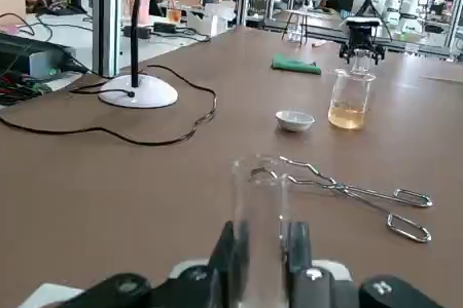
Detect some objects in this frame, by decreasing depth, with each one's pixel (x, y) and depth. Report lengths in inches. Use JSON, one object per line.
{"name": "green cloth", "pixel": [279, 62], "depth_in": 46.8}
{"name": "small white bowl", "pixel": [288, 120], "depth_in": 26.2}
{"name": "metal crucible tongs", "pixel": [400, 196], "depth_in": 20.2}

